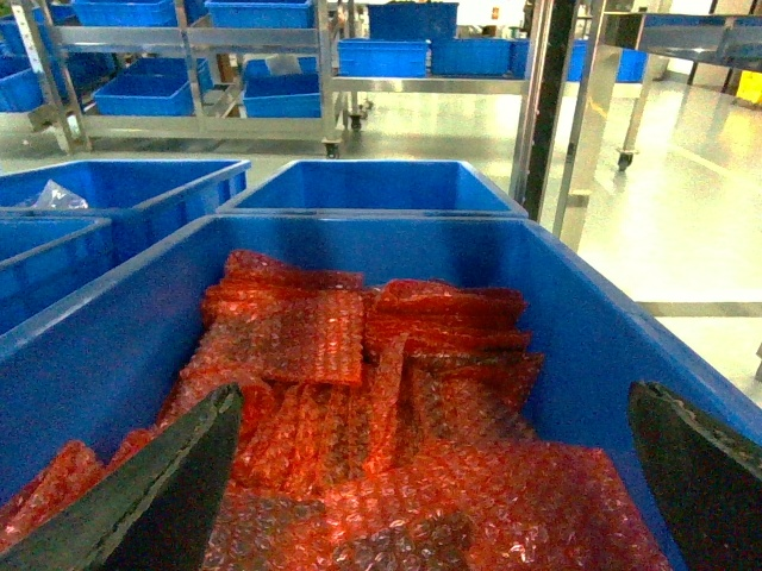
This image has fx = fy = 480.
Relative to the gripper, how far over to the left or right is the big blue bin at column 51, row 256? Left 30.6 centimetres
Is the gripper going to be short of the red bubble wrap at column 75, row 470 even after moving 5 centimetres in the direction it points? Yes
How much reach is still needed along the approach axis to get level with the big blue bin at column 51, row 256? About 29.4 centimetres
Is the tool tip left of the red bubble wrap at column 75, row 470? No
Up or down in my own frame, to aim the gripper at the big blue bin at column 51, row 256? Down
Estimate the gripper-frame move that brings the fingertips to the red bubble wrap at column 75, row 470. Left 17.0 centimetres, down 12.8 centimetres and forward 8.7 centimetres
